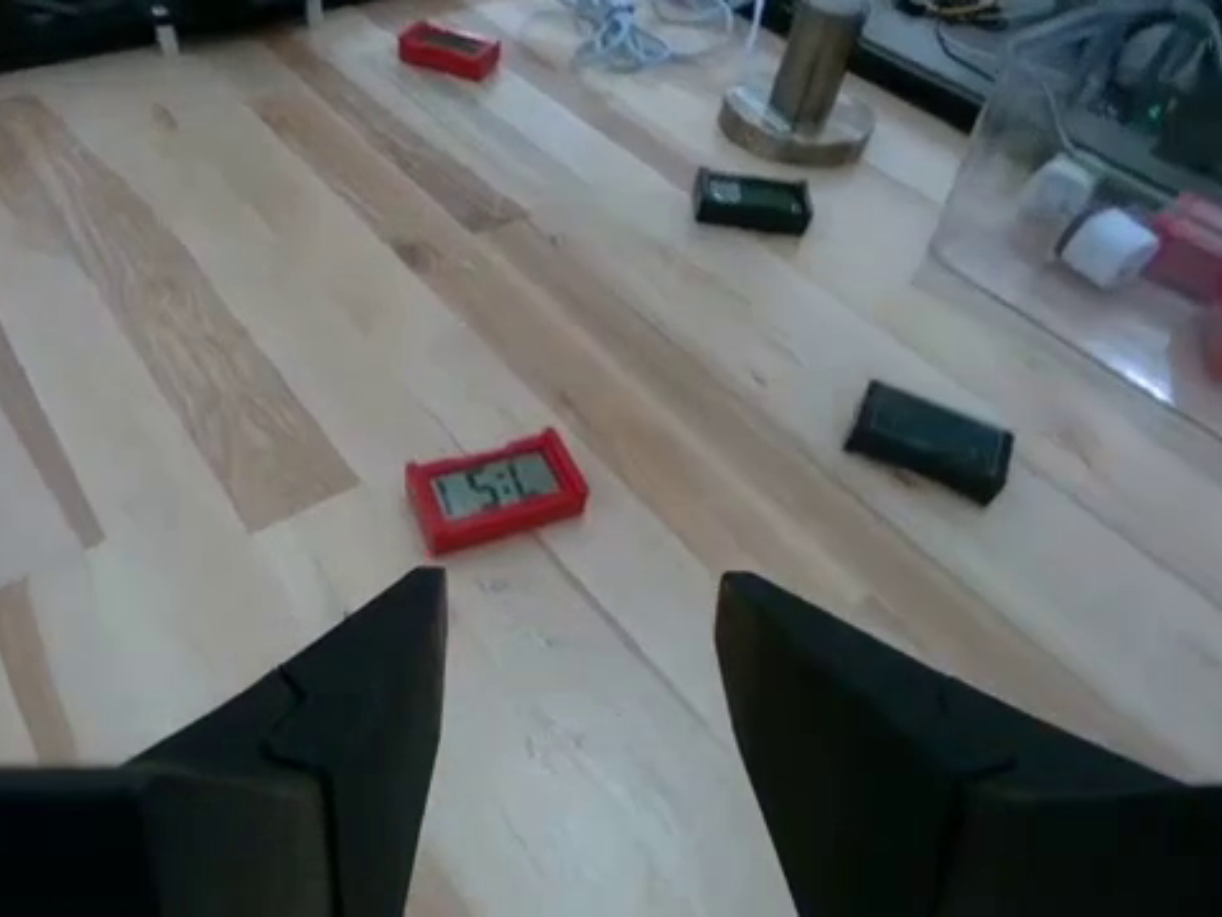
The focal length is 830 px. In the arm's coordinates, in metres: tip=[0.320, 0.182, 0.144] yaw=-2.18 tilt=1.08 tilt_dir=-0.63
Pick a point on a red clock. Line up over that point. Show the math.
Red clock: at (492, 495)
Spot straight below the gripper: (521, 906)
Offset right in the picture ≈ -0.010 m
Offset up in the picture ≈ 0.135 m
Picture right, in the arm's axes = (cos(yaw), sin(yaw)) = (cos(-2.18), sin(-2.18)) = (-0.572, -0.820)
Picture up, in the arm's axes = (-sin(yaw), cos(yaw)) = (0.820, -0.572)
Move = offset right × picture right + offset up × picture up = -0.010 × (-0.572, -0.820) + 0.135 × (0.820, -0.572) = (0.116, -0.069) m
Goal = tip + move = (0.320, 0.182) + (0.116, -0.069) = (0.436, 0.113) m
Length of the move = √(0.116² + (-0.069)²) = 0.135 m
Lined up before the move (within 0.02 m)? 0.135 ≥ 0.02, so no
